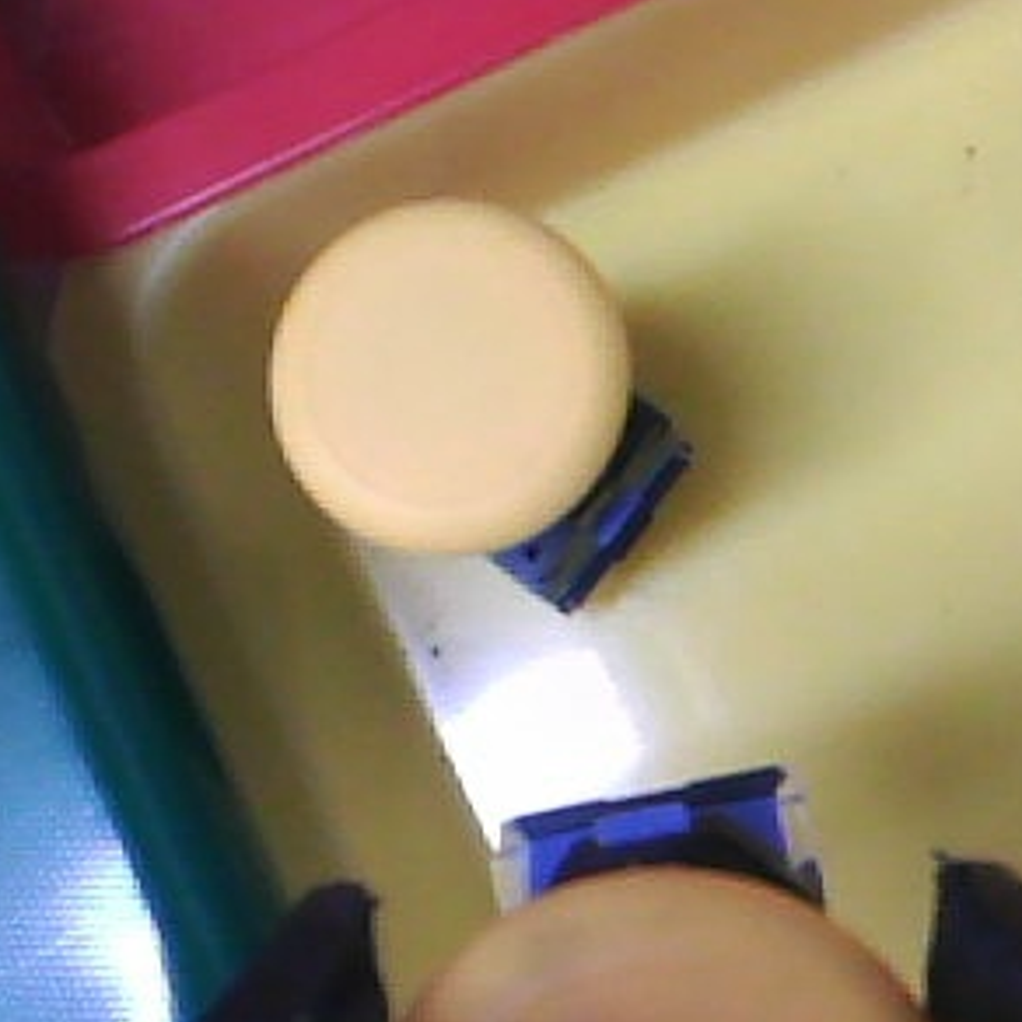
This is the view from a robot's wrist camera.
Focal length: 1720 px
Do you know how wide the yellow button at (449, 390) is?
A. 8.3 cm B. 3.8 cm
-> B. 3.8 cm
